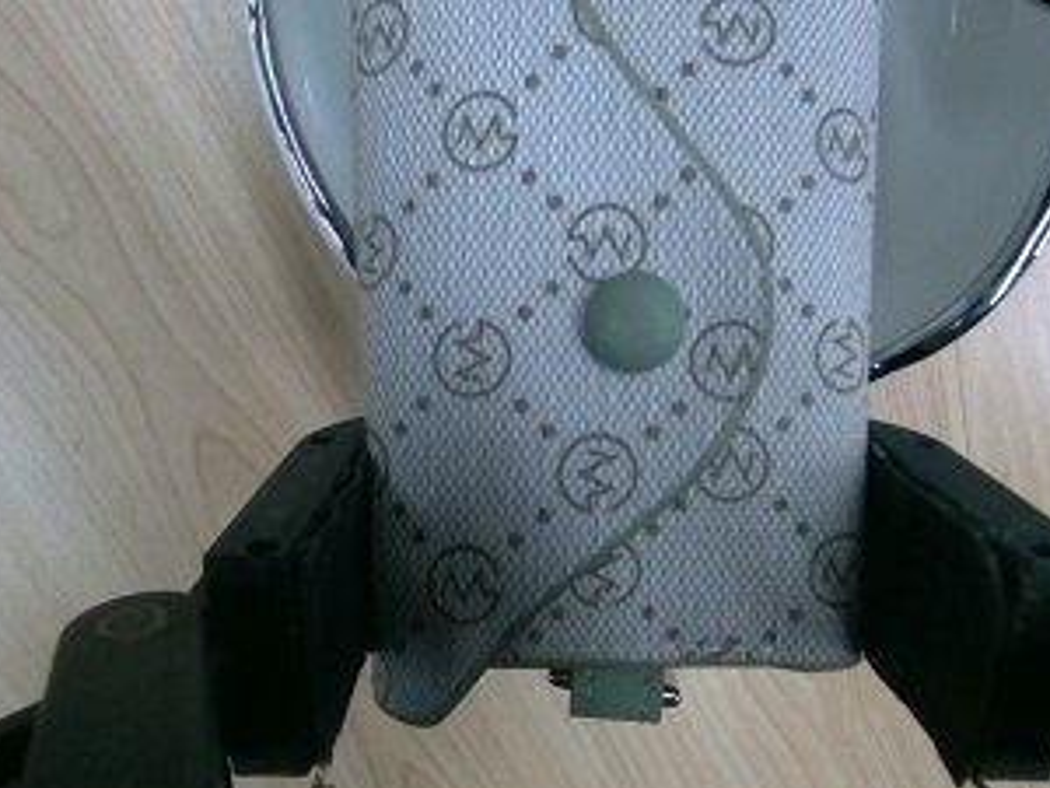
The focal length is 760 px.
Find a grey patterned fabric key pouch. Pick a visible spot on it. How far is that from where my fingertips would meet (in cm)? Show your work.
Where the fingertips would meet: at (605, 464), depth ≈ 11.2 cm
Grey patterned fabric key pouch: at (617, 334), depth ≈ 7.9 cm
Ahead = object depth - fingertip depth = 7.9 - 11.2 = -3.3 cm
Right of the fingertips ≈ -0.1 cm
Down from the fingertips ≈ -1.5 cm
Straight-line distance = sqrt(ahead^2 + right^2 + down^2) = sqrt((-3.3)^2 + (-0.1)^2 + (-1.5)^2) = 3.6 cm
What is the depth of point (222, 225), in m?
0.178
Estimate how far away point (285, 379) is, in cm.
19.0
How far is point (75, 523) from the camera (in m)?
0.184
